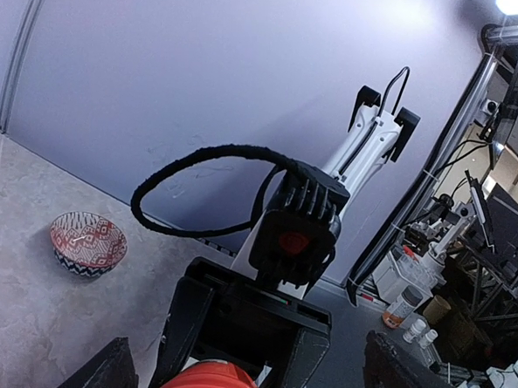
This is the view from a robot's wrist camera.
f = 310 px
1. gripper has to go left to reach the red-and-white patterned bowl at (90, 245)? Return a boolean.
True
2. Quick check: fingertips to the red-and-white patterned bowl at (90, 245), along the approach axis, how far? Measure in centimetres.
30 cm.
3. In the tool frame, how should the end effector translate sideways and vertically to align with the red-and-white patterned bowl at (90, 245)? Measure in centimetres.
Left: 24 cm and down: 17 cm.
